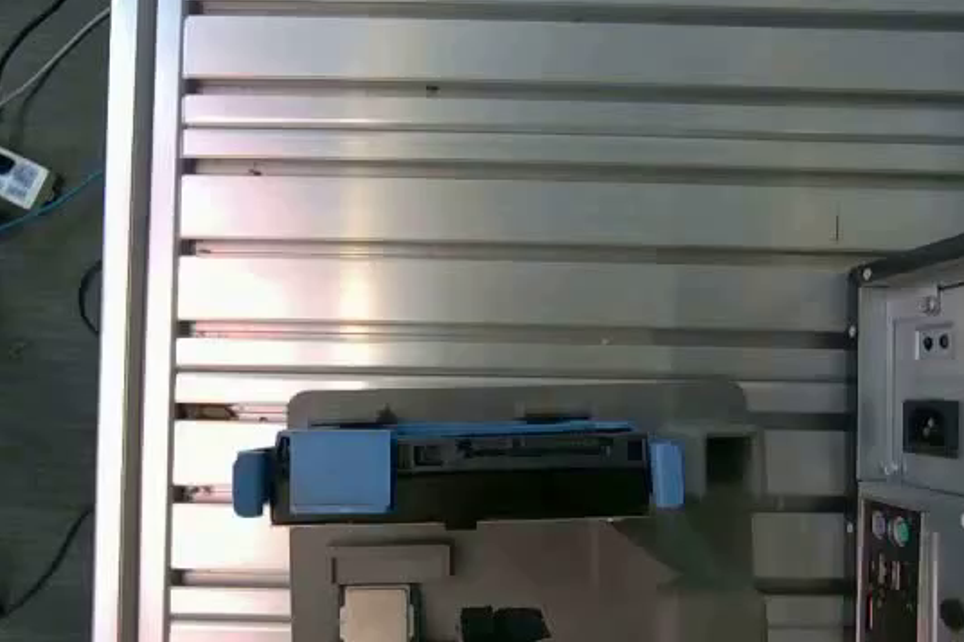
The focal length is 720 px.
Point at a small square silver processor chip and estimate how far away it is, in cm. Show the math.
Position in the image: (378, 619)
Opposite edges: (339, 623), (419, 623)
Span in pixels = 419 − 339 = 80 px
Physical span ≈ 3.7 cm
Depth = focal length × physical span ÷ span in pixels = 720 × 3.7 ÷ 80 = 33.3 cm
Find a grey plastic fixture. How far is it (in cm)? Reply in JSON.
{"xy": [599, 596], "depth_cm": 33.2}
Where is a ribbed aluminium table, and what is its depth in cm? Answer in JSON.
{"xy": [509, 198], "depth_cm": 34.8}
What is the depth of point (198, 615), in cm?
34.3
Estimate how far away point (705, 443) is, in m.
0.311
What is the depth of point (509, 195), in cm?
34.8
